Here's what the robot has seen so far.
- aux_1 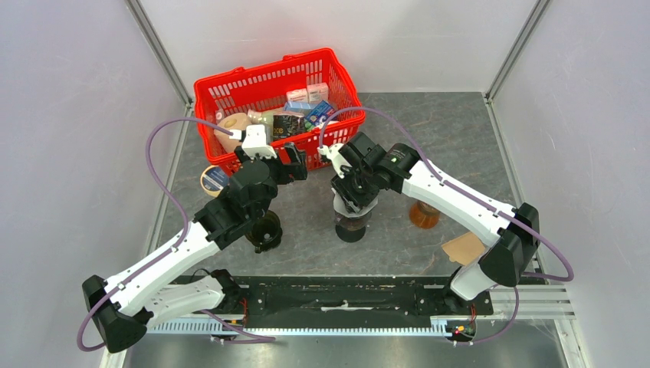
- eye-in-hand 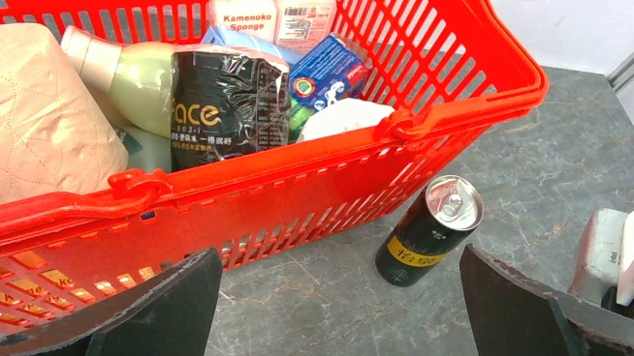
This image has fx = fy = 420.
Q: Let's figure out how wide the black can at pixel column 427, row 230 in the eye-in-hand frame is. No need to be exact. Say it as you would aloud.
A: fifty-three millimetres
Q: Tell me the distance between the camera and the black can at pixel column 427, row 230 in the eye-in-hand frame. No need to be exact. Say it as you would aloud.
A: three hundred fifty-nine millimetres
